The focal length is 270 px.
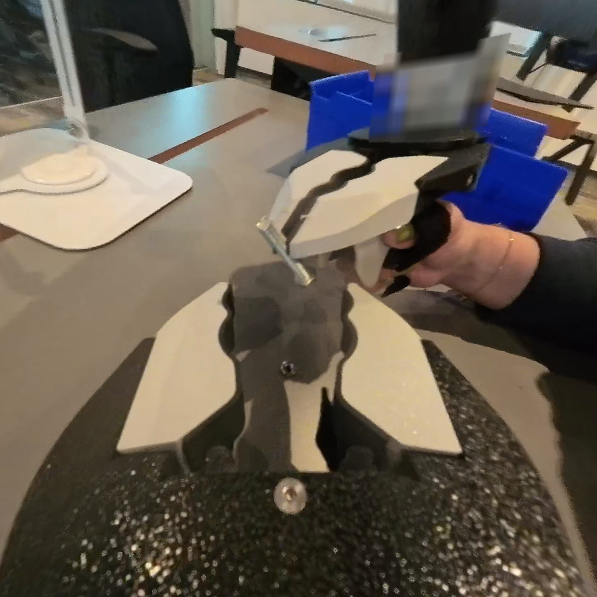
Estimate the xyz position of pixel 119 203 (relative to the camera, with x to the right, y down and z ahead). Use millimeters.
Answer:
(-181, -95, 269)

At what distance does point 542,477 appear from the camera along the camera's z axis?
0.575 feet

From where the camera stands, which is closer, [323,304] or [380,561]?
[380,561]

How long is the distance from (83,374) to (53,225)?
156mm

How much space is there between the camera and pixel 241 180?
35.6 cm

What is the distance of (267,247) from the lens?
0.274m

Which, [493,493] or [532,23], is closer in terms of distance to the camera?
[493,493]

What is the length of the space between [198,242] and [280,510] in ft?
0.813

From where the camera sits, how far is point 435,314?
25.7 centimetres

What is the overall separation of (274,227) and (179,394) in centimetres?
6.7

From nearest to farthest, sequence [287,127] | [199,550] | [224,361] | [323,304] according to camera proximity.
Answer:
[199,550] < [224,361] < [323,304] < [287,127]

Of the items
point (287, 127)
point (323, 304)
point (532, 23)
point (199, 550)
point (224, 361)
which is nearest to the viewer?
point (199, 550)

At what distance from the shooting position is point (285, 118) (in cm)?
55.8

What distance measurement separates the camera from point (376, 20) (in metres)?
3.011

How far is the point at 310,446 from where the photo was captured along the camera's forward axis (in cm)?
15.9

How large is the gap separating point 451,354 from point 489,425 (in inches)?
7.06

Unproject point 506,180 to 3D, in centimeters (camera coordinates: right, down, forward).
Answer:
(21.4, -12.3, 29.8)

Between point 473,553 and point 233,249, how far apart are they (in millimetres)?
253

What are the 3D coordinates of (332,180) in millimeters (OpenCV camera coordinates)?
(15, -55, 131)

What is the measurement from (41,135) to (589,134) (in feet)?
10.542

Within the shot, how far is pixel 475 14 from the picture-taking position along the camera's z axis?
136 millimetres

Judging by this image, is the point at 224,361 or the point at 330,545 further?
the point at 224,361

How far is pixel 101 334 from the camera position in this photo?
0.585 ft
